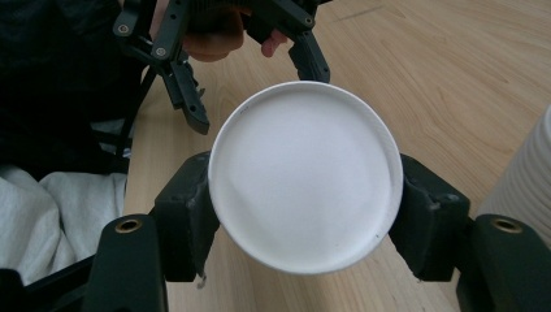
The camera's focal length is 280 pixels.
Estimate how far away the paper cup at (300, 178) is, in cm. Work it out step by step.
Actual size ≈ 5.4 cm
Opposite edges: (208, 178), (402, 178)
Size in the image = 402 - 208 = 194 px
Depth = focal length × actual size / size in the image = 280 × 5.4 / 194 = 7.8 cm
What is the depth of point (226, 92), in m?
0.378
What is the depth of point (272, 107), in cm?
8.4
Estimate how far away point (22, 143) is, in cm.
31.5
